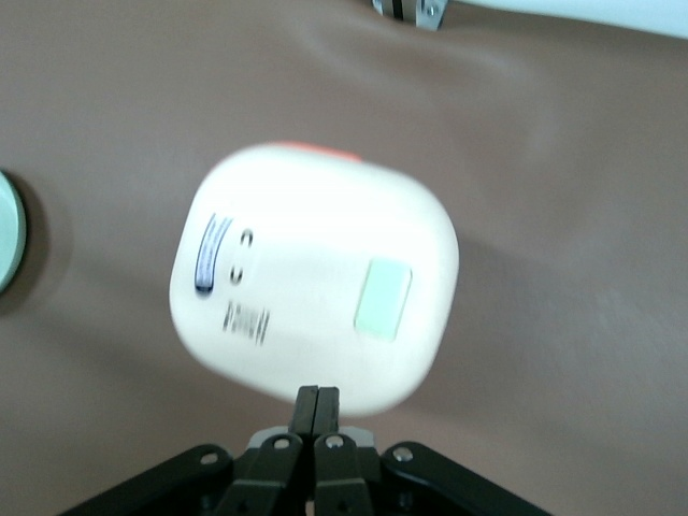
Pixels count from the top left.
Operator: Work out how far the cooker lid near x=312, y=289 is from the camera's viewpoint. No need to be exact. Write numbers in words.
Robot: ten inches
Operator: Range to the button near x=382, y=301? No need to be exact. Write numbers in words.
Robot: ten inches
Operator: Checking: how far is the cooker lid near x=312, y=289 from the button near x=382, y=301? No need to be exact. Write numbers in words.
Robot: two inches
Operator: Measure the spot at x=559, y=464 to the spot at x=321, y=316, straight line. No need to be exact. Write numbers in words.
Robot: twelve inches
Operator: Based on this photo, what's the distance between the spot at x=243, y=120 and the spot at x=220, y=324? No need to be exact. Write numbers in words.
Robot: twelve inches
Operator: Report the point-to-point distance between the spot at x=275, y=23 and the spot at x=581, y=399. No need to be exact. Write numbers in words.
Robot: twenty inches
